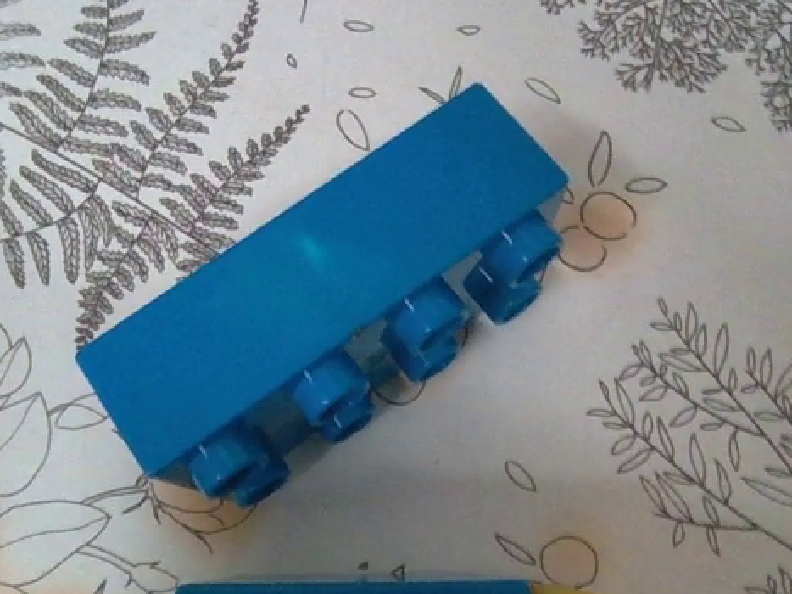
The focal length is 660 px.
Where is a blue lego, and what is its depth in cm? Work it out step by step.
Position in the image: (258, 358)
Edges: (132, 450), (555, 165)
Span in the image = sqrt((555 - 132)^2 + (450 - 165)^2) = 510 px
Physical span ≈ 6.3 cm
Distance = focal length * physical span / span in the image = 660 * 6.3 / 510 = 8.2 cm
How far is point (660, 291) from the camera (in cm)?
11.0
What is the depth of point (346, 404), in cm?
8.5
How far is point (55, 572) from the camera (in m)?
0.106
